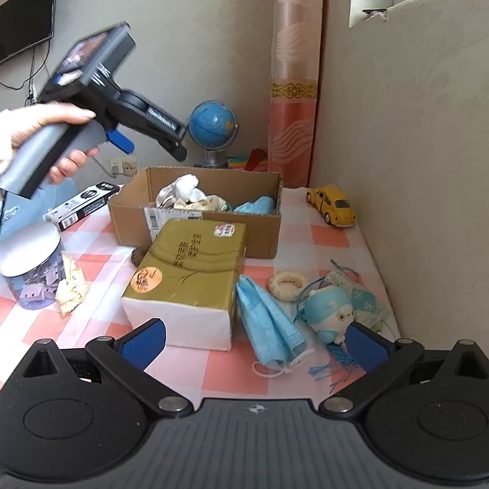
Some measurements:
Q1. After a left-right flip of the picture, where would the gold tissue pack sit relative to the yellow toy car: right or left?
(A) left
(B) right
A1. (B)

Q2. Would a rightward swipe starting at the yellow toy car, as seen by the camera, head toward the gold tissue pack?
(A) no
(B) yes
A2. (A)

